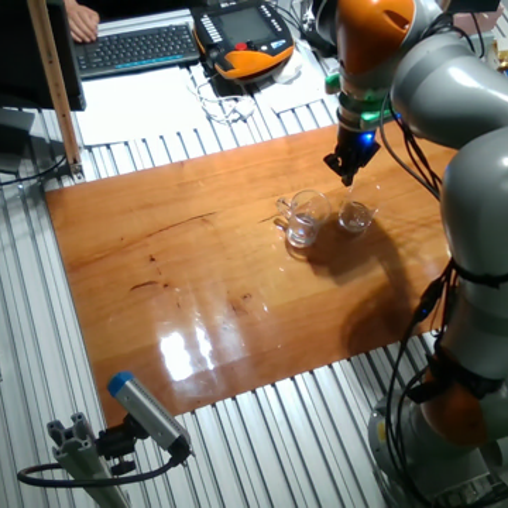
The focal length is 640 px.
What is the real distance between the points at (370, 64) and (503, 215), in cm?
41.5
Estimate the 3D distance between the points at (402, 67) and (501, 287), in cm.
34.4
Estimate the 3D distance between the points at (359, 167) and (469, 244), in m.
0.532
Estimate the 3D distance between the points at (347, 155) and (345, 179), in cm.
7.3
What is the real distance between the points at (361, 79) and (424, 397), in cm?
53.6
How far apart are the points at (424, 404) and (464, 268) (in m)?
0.245
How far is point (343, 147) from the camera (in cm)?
124.4
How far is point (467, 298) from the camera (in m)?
0.900
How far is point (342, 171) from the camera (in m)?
1.292
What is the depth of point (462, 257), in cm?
84.6
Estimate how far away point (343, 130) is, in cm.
121.9
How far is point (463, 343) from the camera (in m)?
0.927
